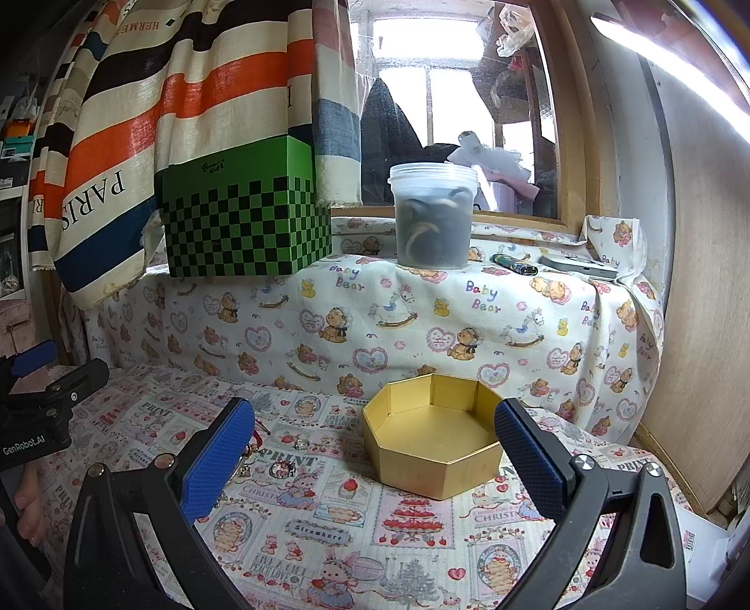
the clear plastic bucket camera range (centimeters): 25.2
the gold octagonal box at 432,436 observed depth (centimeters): 24.3
